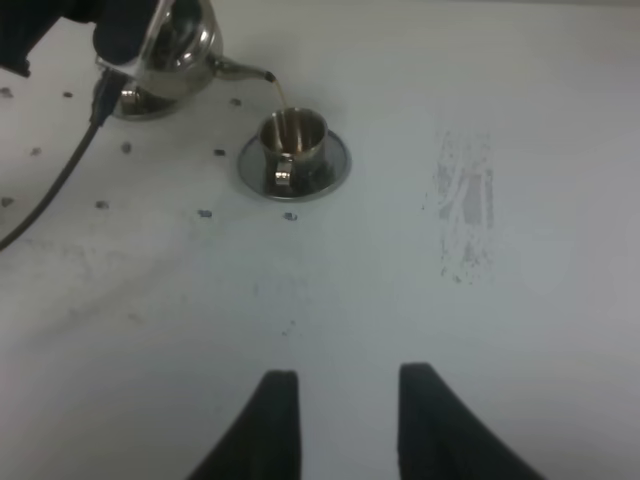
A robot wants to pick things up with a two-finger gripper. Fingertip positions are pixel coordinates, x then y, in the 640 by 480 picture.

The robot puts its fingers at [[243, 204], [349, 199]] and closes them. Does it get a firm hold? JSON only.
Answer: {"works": false, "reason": "misses"}

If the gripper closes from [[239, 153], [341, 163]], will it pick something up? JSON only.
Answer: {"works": true}

